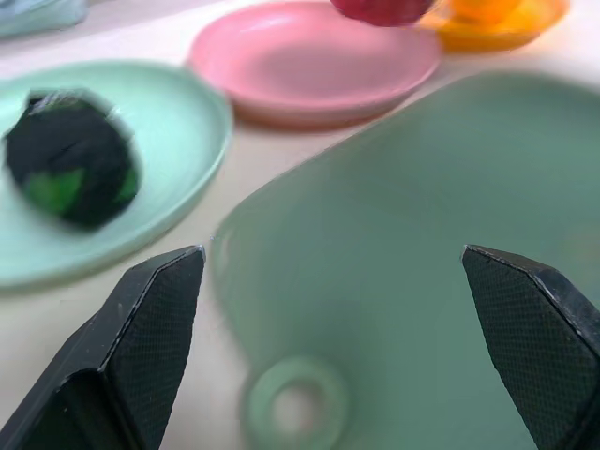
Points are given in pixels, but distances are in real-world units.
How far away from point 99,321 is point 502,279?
82 mm

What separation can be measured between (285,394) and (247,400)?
0.014m

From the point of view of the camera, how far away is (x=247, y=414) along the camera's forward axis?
13.3 centimetres

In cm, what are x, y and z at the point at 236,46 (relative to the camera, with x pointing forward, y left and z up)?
(32.6, 5.6, 16.0)

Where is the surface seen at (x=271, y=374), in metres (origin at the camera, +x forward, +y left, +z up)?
(0.142, 0.011, -0.057)

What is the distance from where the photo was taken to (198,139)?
237mm

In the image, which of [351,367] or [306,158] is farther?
[306,158]

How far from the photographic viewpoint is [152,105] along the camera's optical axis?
265 millimetres

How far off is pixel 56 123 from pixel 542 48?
39.1cm

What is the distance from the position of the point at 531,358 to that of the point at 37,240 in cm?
21.2

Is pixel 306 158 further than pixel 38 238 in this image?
Yes

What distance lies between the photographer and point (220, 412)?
0.134m

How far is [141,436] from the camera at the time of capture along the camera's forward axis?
6.3 centimetres

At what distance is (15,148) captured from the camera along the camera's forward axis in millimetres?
164

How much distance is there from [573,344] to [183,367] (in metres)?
0.076

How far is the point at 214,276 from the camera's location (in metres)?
0.173

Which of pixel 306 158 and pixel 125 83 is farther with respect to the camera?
pixel 125 83

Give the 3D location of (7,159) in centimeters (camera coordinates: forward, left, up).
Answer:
(16.8, 13.5, 3.1)

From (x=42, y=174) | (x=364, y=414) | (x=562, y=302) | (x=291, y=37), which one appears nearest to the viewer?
(x=562, y=302)

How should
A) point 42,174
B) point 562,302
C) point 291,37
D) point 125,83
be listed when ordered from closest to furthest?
1. point 562,302
2. point 42,174
3. point 125,83
4. point 291,37

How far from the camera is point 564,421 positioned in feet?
0.205

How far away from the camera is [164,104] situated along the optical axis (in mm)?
265

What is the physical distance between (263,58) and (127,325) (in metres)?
0.301
